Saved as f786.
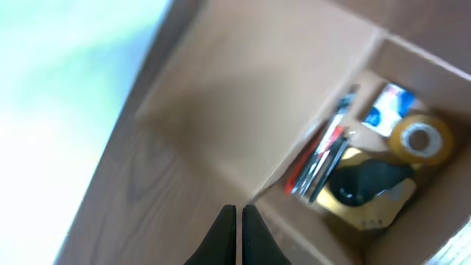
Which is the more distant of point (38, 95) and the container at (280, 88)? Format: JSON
{"answer": "point (38, 95)"}

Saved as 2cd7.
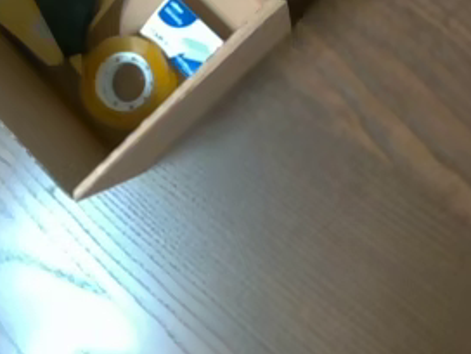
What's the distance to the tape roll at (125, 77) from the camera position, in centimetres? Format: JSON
{"answer_cm": 33.4}

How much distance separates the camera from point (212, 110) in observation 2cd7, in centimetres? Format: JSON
{"answer_cm": 34.7}

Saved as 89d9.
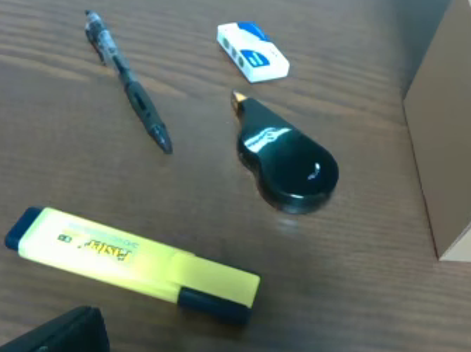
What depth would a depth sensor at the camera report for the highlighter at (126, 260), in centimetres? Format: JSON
{"answer_cm": 21.9}

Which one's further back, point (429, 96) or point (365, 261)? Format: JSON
{"answer": "point (429, 96)"}

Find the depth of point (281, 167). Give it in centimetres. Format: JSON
{"answer_cm": 25.6}

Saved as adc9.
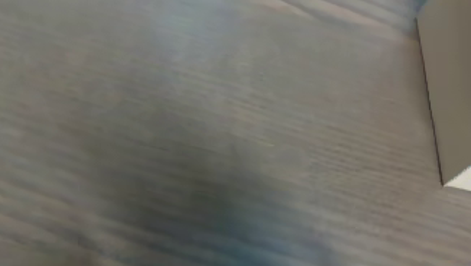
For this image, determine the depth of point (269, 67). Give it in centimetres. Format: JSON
{"answer_cm": 26.6}

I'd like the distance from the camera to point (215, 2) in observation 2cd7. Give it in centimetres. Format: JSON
{"answer_cm": 33.5}

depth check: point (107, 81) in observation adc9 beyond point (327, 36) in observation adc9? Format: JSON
{"answer": false}

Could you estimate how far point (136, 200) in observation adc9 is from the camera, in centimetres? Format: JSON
{"answer_cm": 20.5}

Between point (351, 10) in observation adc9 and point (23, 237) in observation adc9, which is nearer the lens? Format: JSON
{"answer": "point (23, 237) in observation adc9"}

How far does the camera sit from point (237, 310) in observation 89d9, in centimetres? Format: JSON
{"answer_cm": 20.8}

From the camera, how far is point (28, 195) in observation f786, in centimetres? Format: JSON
{"answer_cm": 37.6}

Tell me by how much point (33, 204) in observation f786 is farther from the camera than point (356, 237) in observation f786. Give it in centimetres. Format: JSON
{"answer_cm": 10.4}

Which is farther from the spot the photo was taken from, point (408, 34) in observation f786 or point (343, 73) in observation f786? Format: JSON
{"answer": "point (408, 34) in observation f786"}

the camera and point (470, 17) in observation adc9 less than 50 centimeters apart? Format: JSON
{"answer": true}

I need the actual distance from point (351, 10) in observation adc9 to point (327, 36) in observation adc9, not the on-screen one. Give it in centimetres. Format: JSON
{"answer_cm": 3.4}

